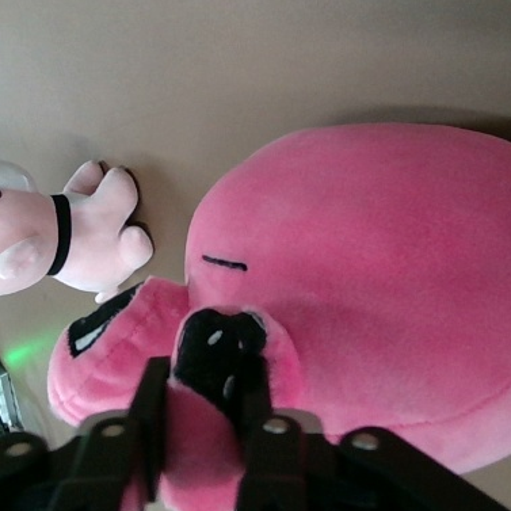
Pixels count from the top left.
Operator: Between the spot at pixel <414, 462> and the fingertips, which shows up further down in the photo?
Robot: the spot at pixel <414, 462>
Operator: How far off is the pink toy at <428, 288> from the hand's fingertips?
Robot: 79 mm
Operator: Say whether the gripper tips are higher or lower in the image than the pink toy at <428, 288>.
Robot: lower
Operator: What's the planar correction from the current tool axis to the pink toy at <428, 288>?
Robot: right: 73 mm; up: 27 mm
